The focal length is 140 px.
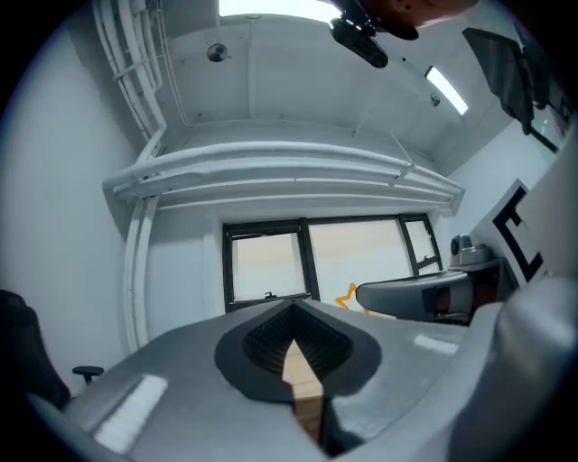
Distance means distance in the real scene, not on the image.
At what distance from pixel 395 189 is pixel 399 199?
16.9cm

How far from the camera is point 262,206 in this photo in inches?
49.37

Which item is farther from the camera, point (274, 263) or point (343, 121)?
point (343, 121)

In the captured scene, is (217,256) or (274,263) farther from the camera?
(274,263)

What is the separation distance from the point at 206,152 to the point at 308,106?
4.979 feet

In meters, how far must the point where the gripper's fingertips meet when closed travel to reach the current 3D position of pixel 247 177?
1.109

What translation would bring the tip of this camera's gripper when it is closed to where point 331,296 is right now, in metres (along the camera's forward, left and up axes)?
(1.234, -0.437, -0.649)

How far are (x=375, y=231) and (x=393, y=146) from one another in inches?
65.33

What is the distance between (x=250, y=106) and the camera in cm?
132.1

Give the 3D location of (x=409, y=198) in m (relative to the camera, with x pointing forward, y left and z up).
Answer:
(1.650, -1.808, 0.502)

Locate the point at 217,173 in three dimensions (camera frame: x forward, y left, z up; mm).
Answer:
(954, 576, 454)

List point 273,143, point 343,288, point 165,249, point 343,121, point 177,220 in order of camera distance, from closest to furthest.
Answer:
1. point 273,143
2. point 165,249
3. point 177,220
4. point 343,288
5. point 343,121

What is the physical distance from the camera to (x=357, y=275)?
145.7 centimetres

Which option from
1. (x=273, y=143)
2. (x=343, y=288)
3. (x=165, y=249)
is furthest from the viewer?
(x=343, y=288)

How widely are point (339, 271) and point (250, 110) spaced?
225.8cm

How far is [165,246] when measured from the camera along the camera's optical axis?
1.013 metres

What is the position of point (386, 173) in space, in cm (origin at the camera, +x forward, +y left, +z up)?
(121.2, -103.0, 61.3)

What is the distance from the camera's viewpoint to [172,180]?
2.874 ft

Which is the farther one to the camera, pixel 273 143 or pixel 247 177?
pixel 247 177

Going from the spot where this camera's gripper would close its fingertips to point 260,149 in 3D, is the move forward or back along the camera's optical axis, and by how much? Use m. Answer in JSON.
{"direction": "forward", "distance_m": 0.728}

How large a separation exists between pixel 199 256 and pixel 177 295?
40.0 cm

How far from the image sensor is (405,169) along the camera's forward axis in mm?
1123

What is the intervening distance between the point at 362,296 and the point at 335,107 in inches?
88.73

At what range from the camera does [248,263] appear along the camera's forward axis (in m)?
1.378

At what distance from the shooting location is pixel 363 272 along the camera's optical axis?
4.855 ft

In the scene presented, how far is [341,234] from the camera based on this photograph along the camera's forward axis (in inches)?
62.98

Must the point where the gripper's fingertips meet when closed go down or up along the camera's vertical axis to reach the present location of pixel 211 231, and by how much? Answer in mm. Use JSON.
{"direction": "up", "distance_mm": 50}
